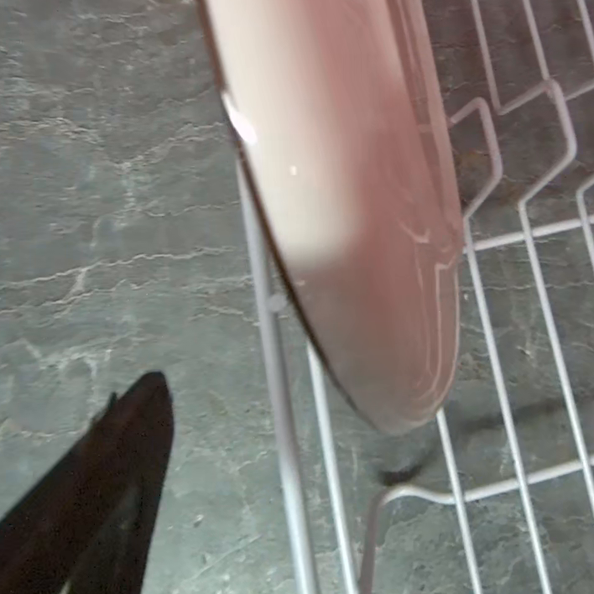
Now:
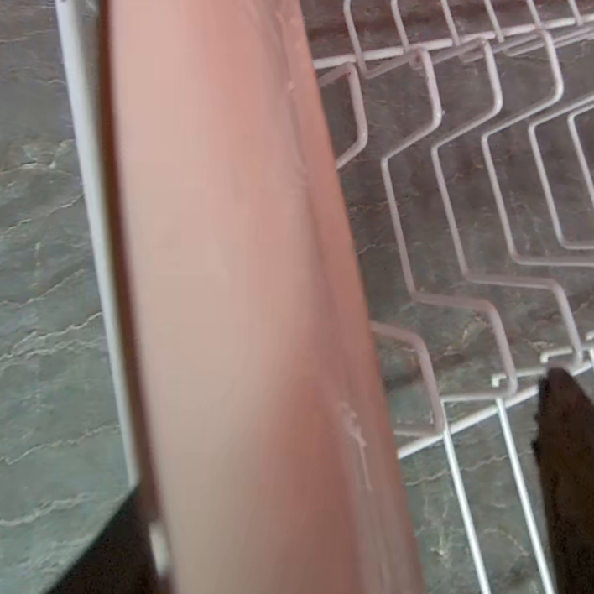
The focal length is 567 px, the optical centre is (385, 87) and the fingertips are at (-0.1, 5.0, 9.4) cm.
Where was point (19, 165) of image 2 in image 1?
[178, 0]
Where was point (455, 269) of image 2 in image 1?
[536, 83]
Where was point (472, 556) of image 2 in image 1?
[555, 360]
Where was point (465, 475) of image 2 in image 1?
[551, 287]
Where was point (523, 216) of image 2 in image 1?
out of view
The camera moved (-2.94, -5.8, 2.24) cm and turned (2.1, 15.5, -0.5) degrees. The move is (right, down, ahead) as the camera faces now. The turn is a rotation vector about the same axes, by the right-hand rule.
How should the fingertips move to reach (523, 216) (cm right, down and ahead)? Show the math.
Match in image 1: out of view, so can't triangulate
Depth by eye ≈ 28.3 cm
Right of the camera ≈ 6.9 cm
Down from the camera ≈ 6.1 cm
Offset = (right, down, depth) − fingertips = (6.9, 6.1, 28.3) − (-0.1, 5.0, 9.4) = (7.0, 1.1, 18.9) cm
Would closing now pinch that exact spot? no
